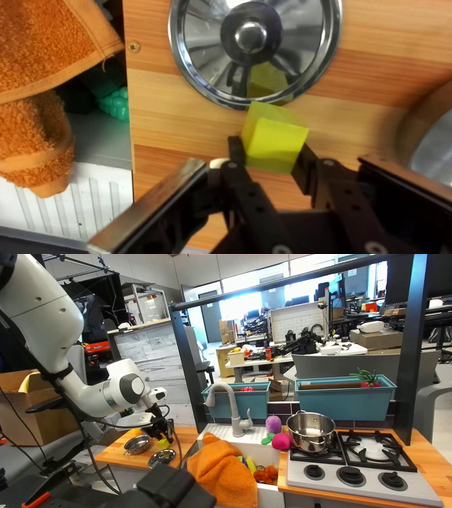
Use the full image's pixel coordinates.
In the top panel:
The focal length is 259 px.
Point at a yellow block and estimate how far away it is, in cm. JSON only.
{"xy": [273, 144], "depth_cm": 14.6}
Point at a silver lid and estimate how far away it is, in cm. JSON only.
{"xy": [252, 83], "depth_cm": 16.9}
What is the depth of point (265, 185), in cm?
20.8
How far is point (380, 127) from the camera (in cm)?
17.4
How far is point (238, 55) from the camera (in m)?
0.162
